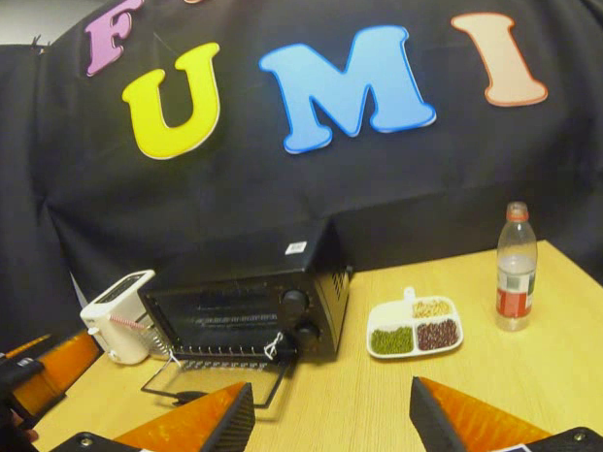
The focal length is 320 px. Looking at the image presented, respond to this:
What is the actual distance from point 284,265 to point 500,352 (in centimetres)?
35.4

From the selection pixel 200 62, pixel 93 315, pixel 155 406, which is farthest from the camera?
pixel 200 62

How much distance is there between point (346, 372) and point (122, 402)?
43.1 centimetres

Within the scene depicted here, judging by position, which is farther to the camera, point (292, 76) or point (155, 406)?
point (292, 76)

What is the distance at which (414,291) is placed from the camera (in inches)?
23.29

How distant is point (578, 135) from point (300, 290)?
2.537ft

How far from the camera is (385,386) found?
14.36 inches

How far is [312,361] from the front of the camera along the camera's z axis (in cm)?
46.8

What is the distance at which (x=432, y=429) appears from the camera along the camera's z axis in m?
0.09

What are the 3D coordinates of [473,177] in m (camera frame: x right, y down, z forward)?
(0.376, -0.130, 0.611)

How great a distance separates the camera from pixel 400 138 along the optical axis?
2.060 ft

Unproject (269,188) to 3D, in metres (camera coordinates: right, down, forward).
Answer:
(-0.075, -0.100, 0.725)

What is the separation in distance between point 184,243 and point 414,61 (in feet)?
2.54

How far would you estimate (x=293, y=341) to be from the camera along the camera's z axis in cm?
45.4

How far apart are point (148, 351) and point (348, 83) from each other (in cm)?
78.7

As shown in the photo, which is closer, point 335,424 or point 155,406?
point 335,424

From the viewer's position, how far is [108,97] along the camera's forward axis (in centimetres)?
76.3

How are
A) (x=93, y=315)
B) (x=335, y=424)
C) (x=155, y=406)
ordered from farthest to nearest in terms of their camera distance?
(x=93, y=315), (x=155, y=406), (x=335, y=424)

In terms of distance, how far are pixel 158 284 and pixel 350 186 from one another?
0.46 metres

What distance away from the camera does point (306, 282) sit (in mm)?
414

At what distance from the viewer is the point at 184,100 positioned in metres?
0.71

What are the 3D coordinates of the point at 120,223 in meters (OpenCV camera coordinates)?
(-0.554, -0.023, 0.844)

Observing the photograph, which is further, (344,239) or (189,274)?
(344,239)
